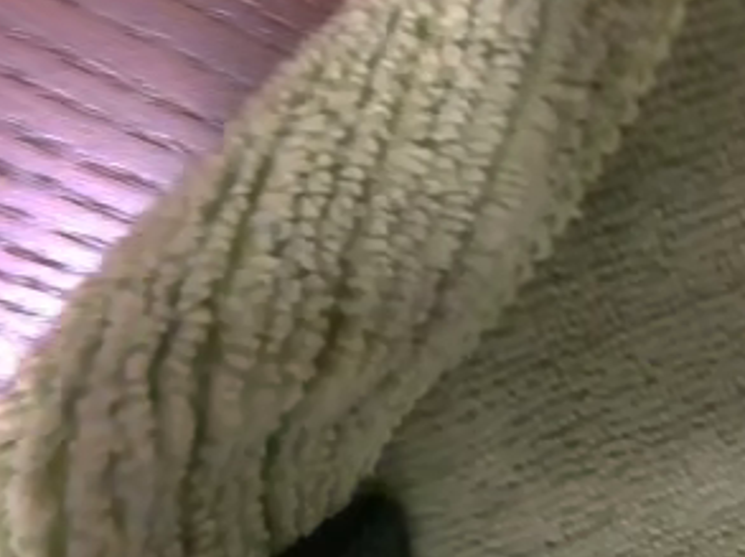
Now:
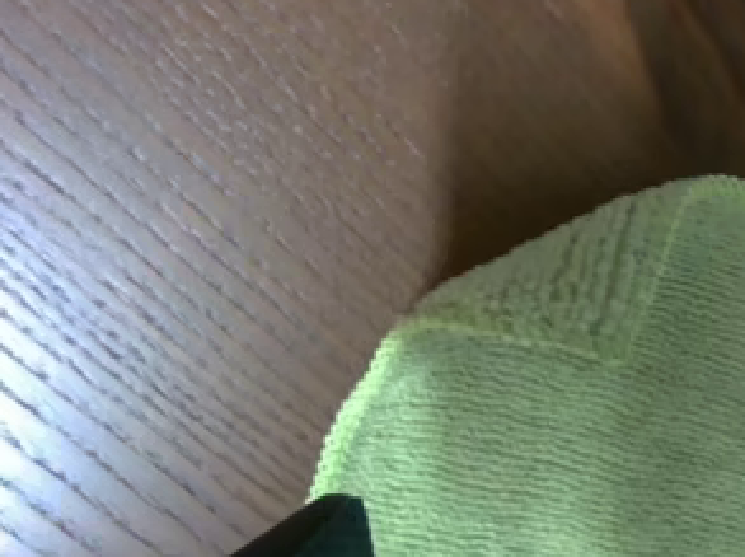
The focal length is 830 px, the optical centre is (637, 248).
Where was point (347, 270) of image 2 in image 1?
out of view
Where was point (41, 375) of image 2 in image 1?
out of view
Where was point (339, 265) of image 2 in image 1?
out of view
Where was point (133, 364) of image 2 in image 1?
out of view
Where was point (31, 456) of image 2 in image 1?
out of view
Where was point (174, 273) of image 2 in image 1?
out of view
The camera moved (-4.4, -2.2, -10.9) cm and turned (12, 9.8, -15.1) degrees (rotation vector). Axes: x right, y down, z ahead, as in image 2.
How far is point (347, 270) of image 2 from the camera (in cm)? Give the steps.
Match in image 1: out of view, so can't triangulate
Estimated depth ~ 16.5 cm
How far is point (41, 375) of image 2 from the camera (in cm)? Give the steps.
Match in image 1: out of view, so can't triangulate
Estimated depth ~ 14.9 cm
